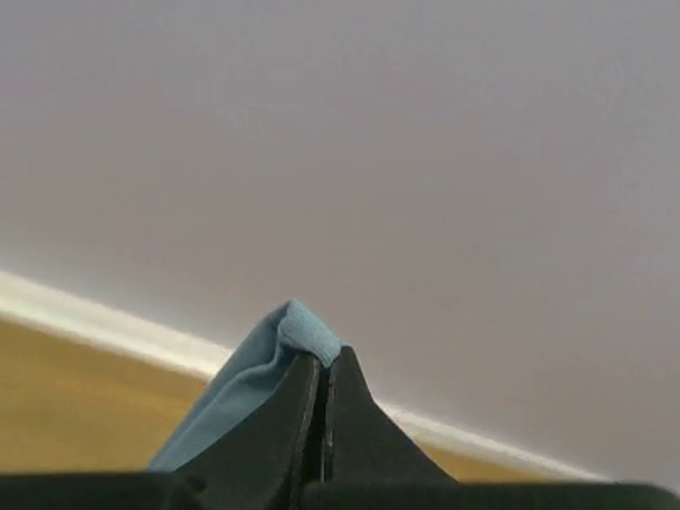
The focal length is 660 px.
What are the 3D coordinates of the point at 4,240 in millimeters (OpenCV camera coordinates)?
(-258, -11, 512)

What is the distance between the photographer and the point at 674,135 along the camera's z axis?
17.14 inches

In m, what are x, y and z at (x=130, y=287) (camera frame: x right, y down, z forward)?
(-0.175, 0.028, 0.556)

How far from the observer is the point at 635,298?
570 mm

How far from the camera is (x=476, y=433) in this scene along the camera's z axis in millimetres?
762

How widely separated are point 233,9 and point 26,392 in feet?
1.088

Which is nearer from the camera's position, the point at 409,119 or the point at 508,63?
the point at 508,63

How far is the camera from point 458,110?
1.377ft

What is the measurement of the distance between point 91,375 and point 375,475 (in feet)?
1.695

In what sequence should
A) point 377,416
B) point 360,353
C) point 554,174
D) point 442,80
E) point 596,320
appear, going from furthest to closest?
point 360,353, point 596,320, point 554,174, point 442,80, point 377,416

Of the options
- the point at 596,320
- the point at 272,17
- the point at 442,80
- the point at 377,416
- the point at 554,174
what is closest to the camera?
the point at 377,416

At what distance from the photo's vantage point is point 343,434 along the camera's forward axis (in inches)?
3.63

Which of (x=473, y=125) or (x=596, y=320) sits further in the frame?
(x=596, y=320)

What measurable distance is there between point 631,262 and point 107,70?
1.365 ft

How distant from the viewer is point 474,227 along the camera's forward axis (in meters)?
0.500

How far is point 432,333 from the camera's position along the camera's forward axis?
60.8 centimetres

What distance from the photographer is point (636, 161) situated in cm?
45.2

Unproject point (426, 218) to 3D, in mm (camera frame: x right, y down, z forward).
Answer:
(64, -27, 494)

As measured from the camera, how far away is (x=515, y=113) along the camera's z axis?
42.2 centimetres

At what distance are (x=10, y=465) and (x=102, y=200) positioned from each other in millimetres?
201

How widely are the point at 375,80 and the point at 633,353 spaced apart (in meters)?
0.409

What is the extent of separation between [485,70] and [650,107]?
0.375 feet

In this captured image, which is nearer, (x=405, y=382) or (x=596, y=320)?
(x=596, y=320)
